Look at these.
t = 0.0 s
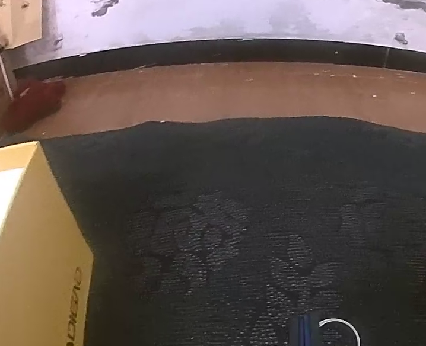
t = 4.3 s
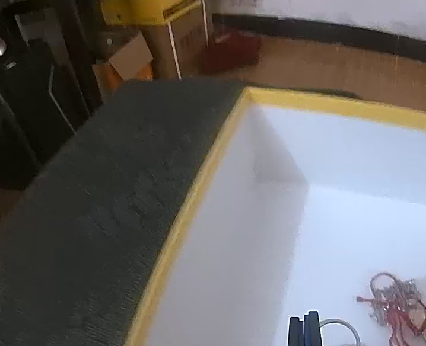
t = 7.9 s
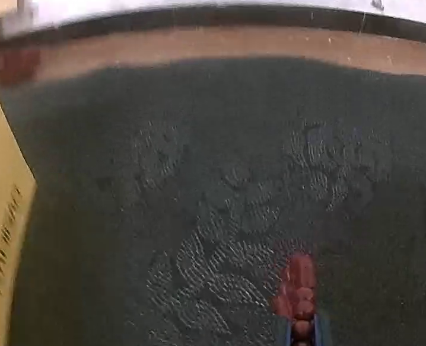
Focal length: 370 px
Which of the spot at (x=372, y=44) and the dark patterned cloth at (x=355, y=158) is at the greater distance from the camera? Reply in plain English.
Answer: From the camera's viewpoint, the farther of the spot at (x=372, y=44) and the dark patterned cloth at (x=355, y=158) is the spot at (x=372, y=44).
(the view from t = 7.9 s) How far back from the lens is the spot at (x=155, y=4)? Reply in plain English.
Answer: The camera's distance to the spot at (x=155, y=4) comes out to 54.5 inches.
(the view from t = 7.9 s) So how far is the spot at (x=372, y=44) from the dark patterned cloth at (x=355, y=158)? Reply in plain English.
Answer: From the spot at (x=372, y=44) to the dark patterned cloth at (x=355, y=158) it is 53.1 inches.
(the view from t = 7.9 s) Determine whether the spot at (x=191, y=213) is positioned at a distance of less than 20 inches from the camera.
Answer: yes
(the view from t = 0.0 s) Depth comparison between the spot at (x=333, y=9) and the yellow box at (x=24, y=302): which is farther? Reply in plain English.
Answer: Of the spot at (x=333, y=9) and the yellow box at (x=24, y=302), the more remote from the camera is the spot at (x=333, y=9).
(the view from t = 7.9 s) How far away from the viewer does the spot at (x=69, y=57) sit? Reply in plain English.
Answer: Seen from the camera, the spot at (x=69, y=57) lies at a depth of 54.0 inches.
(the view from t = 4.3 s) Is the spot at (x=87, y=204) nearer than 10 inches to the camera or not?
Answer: no
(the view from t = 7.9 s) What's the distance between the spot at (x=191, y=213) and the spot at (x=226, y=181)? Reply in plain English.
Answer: The real-world distance between the spot at (x=191, y=213) and the spot at (x=226, y=181) is approximately 1.4 inches.
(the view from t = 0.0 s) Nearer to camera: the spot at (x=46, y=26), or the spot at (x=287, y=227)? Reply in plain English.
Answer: Comparing the spot at (x=46, y=26) with the spot at (x=287, y=227), the nearer to the camera is the spot at (x=287, y=227).
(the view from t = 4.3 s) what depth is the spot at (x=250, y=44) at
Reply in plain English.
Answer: From the lens, the spot at (x=250, y=44) is about 55.4 inches away.
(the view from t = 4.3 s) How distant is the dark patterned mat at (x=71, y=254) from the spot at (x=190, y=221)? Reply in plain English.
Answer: The estimated distance from the dark patterned mat at (x=71, y=254) to the spot at (x=190, y=221) is 7.3 inches.
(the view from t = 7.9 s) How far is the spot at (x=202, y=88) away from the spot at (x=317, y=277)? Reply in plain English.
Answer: The vector from the spot at (x=202, y=88) to the spot at (x=317, y=277) has a length of 8.2 inches.
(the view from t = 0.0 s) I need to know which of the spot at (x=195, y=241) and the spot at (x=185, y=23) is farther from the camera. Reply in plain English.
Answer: Out of the spot at (x=195, y=241) and the spot at (x=185, y=23), the one further from the camera is the spot at (x=185, y=23).
